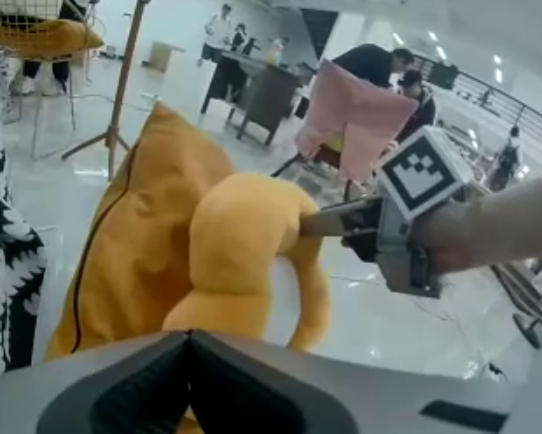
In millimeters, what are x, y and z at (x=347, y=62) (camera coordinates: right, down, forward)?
(690, -1268, 2078)

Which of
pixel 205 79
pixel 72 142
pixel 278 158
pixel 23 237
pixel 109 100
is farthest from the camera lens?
pixel 205 79

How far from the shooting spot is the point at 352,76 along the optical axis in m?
1.431

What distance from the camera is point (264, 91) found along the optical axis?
2308 millimetres

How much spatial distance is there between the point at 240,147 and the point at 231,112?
107.3 cm

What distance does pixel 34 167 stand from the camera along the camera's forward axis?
31.55 inches

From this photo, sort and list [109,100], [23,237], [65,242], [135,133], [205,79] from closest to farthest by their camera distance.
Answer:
[23,237]
[65,242]
[135,133]
[109,100]
[205,79]

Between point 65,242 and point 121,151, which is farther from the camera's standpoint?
point 121,151

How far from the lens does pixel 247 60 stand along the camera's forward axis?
2.282 m

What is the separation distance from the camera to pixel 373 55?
202.3 centimetres

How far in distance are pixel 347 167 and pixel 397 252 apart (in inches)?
61.57

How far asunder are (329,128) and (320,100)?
0.185 m

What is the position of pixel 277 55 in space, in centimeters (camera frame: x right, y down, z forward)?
(11.5, -142.8, 217.0)

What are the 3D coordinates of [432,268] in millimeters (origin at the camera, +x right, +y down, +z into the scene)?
(165, 52, 263)

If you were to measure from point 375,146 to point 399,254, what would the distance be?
1.571 metres

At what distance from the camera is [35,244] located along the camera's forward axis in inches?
10.12

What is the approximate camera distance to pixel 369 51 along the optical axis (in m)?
2.025

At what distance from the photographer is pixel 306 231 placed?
0.315 meters

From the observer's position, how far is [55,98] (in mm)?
1423

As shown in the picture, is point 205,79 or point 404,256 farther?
point 205,79

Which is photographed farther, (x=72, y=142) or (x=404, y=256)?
(x=72, y=142)

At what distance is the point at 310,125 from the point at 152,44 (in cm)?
485.3

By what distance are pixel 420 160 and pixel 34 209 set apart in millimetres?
1019
